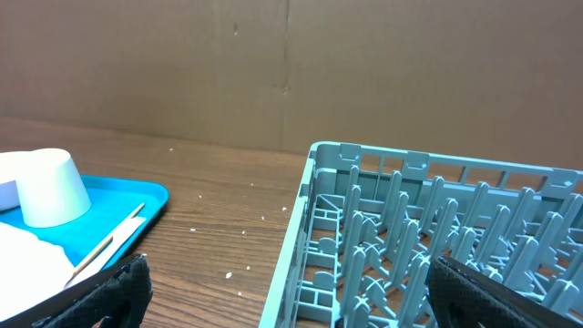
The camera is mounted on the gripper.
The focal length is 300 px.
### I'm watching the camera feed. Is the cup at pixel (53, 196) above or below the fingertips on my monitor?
The cup at pixel (53, 196) appears above the fingertips in the photo.

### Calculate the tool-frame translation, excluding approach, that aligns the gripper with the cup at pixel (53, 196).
Shift 301 millimetres left and 122 millimetres down.

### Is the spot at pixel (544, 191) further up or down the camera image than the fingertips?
The spot at pixel (544, 191) is further up in the camera image.

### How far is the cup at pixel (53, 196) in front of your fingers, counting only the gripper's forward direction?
Approximately 247 millimetres.

